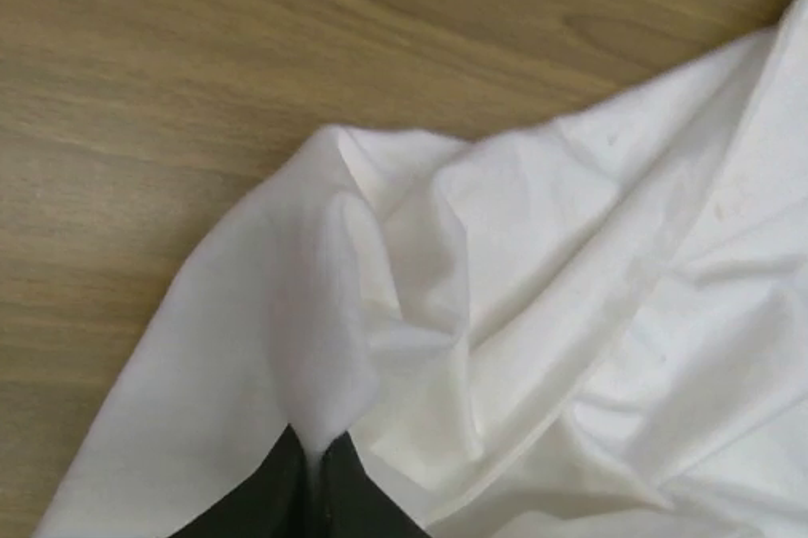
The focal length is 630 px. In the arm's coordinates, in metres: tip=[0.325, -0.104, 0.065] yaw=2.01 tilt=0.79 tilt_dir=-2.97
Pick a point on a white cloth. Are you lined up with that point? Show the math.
White cloth: pixel (570, 328)
Spot straight below the gripper: (287, 406)
Error right in the picture ≈ 0.095 m
Error up in the picture ≈ 0.022 m
Picture right, in the arm's axes = (cos(yaw), sin(yaw)) = (cos(2.01), sin(2.01)) = (-0.425, 0.905)
Picture up, in the arm's axes = (-sin(yaw), cos(yaw)) = (-0.905, -0.425)
Move = error right × picture right + error up × picture up = 0.095 × (-0.425, 0.905) + 0.022 × (-0.905, -0.425) = (-0.060, 0.077) m
Target = tip + move = (0.325, -0.104) + (-0.060, 0.077) = (0.265, -0.027) m
Distance to move = √((-0.060)² + 0.077²) = 0.098 m
Lined up (within 0.02 m)? 0.098 ≥ 0.02, so no
